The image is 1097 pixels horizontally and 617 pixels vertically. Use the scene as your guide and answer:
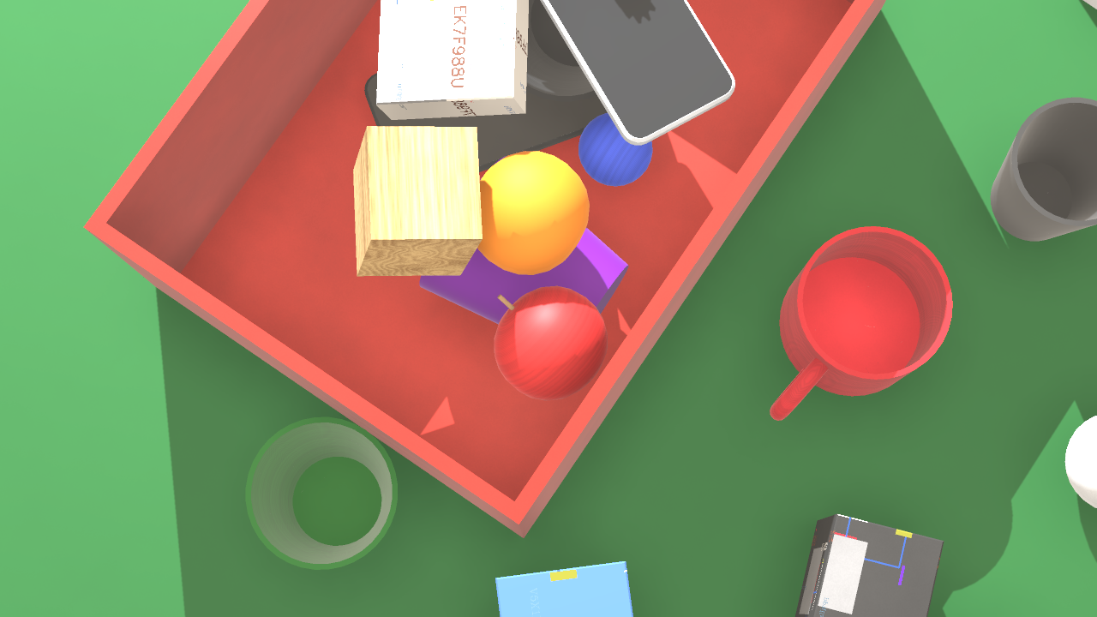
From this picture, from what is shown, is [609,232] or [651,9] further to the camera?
[609,232]

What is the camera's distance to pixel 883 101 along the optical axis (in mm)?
1099

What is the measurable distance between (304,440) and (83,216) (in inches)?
7.94

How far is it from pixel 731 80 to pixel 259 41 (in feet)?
0.81

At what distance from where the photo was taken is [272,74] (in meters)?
1.01

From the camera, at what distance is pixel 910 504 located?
41.75 inches

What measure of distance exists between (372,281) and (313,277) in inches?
1.36

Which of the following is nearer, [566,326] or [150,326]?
[566,326]

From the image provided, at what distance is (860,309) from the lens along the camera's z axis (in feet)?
3.53

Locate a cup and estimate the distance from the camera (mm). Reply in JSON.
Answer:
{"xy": [321, 493], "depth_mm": 1057}

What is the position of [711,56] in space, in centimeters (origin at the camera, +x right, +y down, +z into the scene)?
(8.7, -13.4, 98.3)

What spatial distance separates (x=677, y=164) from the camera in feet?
3.58

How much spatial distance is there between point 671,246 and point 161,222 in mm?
294

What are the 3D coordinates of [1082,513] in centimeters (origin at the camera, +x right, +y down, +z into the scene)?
(30.5, 11.7, 106.0)

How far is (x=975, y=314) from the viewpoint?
3.537 feet

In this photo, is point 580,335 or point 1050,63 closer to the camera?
point 580,335

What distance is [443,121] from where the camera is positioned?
1.09 m

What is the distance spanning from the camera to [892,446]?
106.6cm

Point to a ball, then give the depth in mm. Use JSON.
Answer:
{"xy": [611, 153], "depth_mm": 1049}
